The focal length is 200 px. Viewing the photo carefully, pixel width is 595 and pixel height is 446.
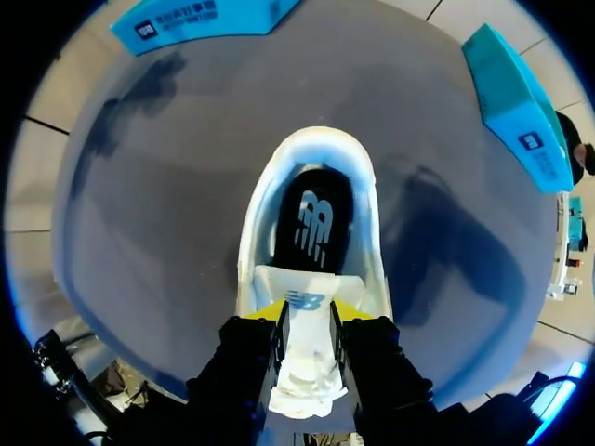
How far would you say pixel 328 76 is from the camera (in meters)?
0.197

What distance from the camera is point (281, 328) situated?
0.086 metres

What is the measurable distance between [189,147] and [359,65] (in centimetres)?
25.4

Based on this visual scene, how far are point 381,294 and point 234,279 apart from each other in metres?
0.154

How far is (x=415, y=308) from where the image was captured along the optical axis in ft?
0.697

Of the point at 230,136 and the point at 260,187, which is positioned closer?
the point at 260,187

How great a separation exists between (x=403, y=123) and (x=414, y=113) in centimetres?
2.9

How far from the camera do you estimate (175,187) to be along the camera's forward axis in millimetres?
189

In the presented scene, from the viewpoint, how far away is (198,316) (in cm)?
19.4

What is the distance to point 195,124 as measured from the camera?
0.188 meters

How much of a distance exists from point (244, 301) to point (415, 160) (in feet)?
0.771

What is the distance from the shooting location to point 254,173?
195 millimetres

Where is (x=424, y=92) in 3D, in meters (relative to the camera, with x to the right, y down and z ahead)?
(0.174, -0.209, 0.207)

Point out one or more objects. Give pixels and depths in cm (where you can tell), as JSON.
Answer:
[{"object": "tongue", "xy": [304, 357], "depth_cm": 12.1}, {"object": "shoe", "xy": [367, 214]}, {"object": "black insole", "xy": [315, 224]}]

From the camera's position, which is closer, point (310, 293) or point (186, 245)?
point (310, 293)

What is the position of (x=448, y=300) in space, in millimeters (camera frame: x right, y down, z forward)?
(199, 103, 217)

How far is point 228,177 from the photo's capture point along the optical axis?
194mm

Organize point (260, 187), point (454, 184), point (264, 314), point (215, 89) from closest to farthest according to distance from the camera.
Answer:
point (264, 314)
point (260, 187)
point (215, 89)
point (454, 184)
